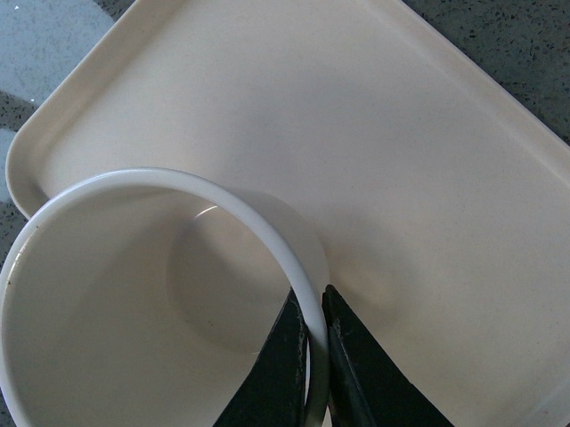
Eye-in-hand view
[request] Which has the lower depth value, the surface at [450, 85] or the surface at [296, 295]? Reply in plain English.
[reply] The surface at [296, 295] sits closer.
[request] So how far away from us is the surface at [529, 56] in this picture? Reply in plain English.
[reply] Estimated at 18.6 cm.
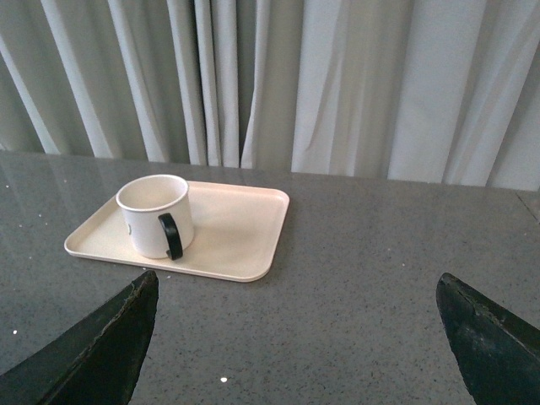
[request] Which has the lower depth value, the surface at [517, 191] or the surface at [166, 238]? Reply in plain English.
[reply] The surface at [166, 238] sits closer.
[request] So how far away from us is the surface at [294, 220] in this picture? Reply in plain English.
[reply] Estimated at 54.7 cm.
